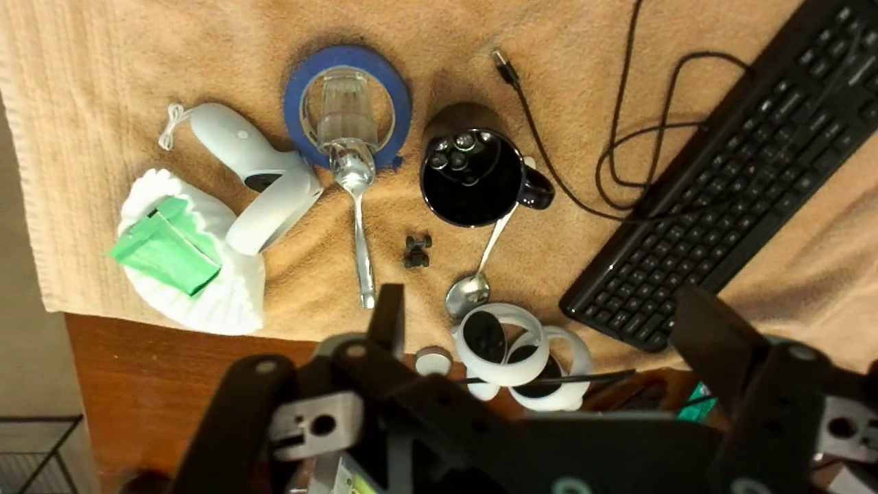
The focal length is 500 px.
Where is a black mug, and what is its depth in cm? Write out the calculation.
Pixel: (477, 175)
Edge pixels: (431, 121), (505, 214)
Size in the image = √((505 − 431)² + (214 − 121)²) = 119 px
True size ≈ 10.3 cm
Depth = focal length × true size ÷ size in the image = 500 × 10.3 ÷ 119 = 43.3 cm
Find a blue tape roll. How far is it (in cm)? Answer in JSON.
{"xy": [346, 55], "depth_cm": 41.3}
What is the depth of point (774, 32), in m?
0.431
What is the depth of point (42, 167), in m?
0.473
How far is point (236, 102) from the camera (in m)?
0.445
